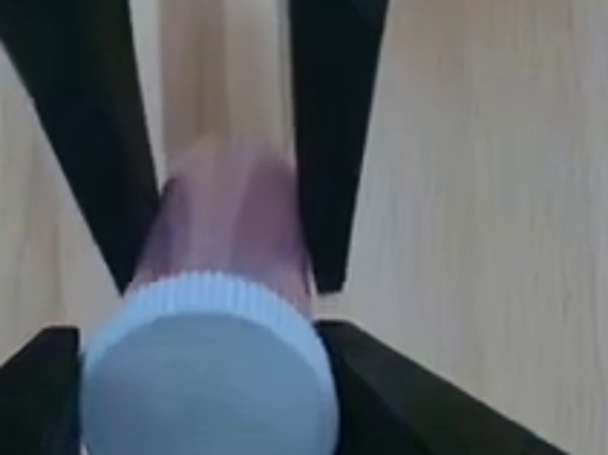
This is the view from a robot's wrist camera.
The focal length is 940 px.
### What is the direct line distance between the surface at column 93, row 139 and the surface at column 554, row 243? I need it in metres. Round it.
About 0.15m.

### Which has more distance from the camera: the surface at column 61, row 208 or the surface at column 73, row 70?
The surface at column 61, row 208 lies farther out.

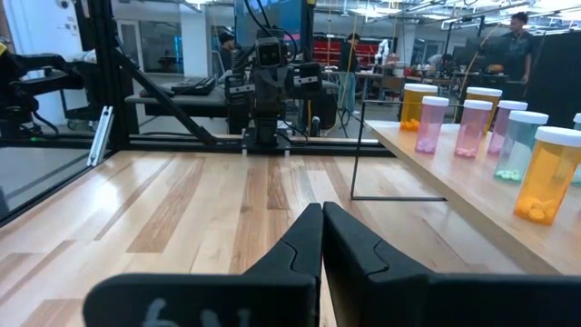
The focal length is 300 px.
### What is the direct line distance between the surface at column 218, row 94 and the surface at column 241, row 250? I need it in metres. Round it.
About 0.96m.

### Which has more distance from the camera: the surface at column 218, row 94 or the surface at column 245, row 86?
The surface at column 218, row 94 lies farther out.

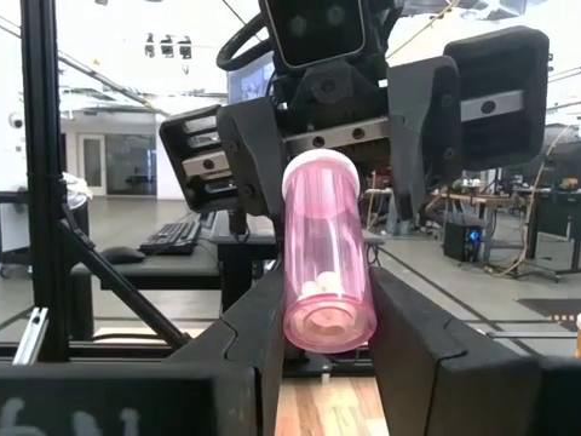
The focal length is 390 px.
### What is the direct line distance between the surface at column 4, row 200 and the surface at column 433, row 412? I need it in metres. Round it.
About 4.40m.

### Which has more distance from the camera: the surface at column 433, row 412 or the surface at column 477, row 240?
The surface at column 477, row 240 lies farther out.

